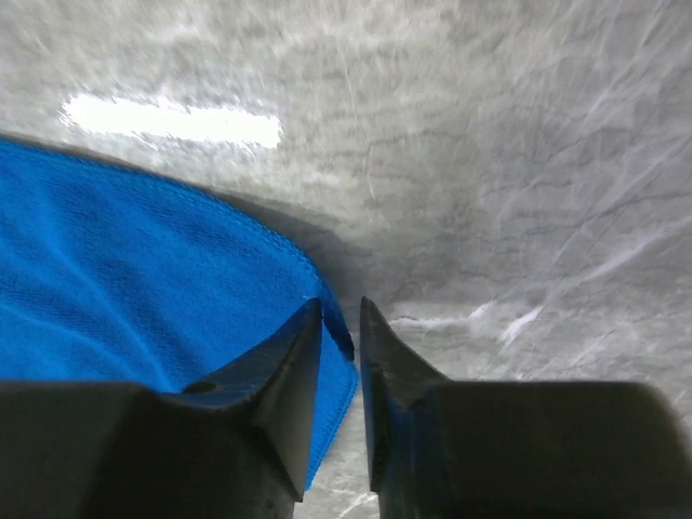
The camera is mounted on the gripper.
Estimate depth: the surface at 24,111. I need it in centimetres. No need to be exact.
Approximately 13 centimetres.

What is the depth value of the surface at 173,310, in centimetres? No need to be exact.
Approximately 17 centimetres.

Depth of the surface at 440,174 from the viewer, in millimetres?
Approximately 125 millimetres.

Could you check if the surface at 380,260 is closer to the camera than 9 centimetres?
No.

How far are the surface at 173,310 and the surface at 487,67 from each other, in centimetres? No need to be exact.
Approximately 14 centimetres.

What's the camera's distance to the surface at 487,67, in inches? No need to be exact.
Approximately 4 inches.

